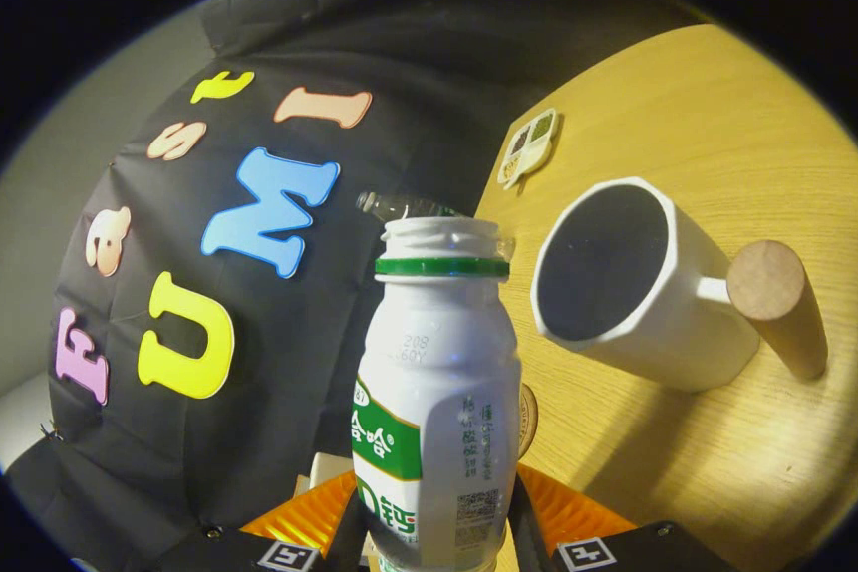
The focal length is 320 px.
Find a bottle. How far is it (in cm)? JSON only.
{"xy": [436, 408], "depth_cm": 8.0}
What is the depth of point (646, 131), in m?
0.223
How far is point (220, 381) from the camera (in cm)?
62.1
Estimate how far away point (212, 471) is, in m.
0.591
